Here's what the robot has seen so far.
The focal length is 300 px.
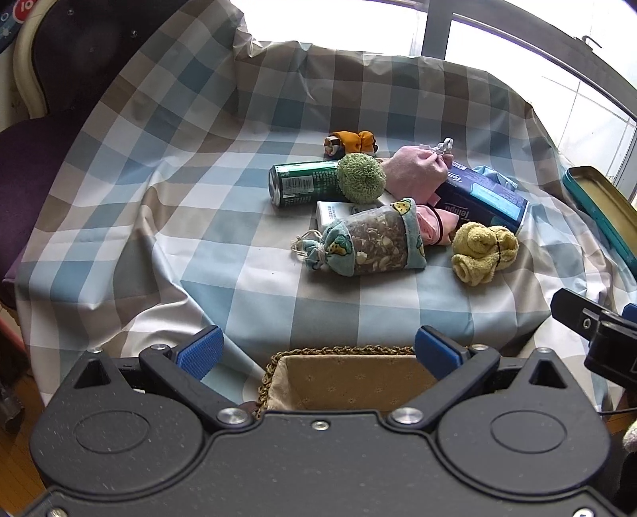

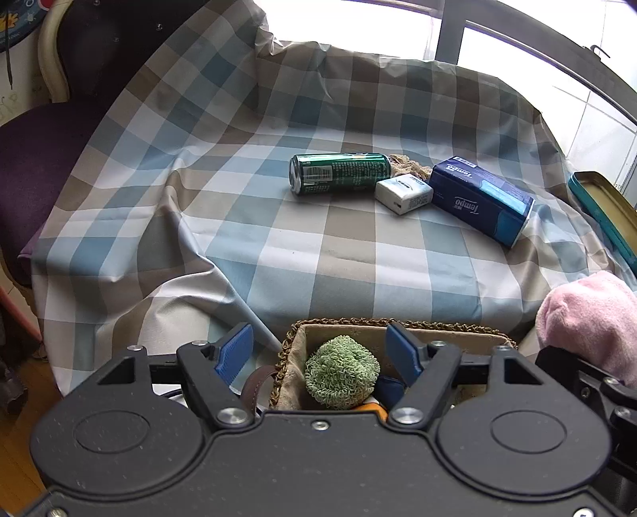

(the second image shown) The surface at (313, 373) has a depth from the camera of 24 centimetres.
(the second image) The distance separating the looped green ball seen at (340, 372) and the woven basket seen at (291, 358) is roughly 4 centimetres.
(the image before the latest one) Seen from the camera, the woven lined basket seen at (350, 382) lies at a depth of 26 centimetres.
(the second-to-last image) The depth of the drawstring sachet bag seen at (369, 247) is 29 centimetres.
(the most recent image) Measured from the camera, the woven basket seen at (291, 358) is 23 centimetres away.
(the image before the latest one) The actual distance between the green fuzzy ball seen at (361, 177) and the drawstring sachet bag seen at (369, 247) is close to 9 centimetres.
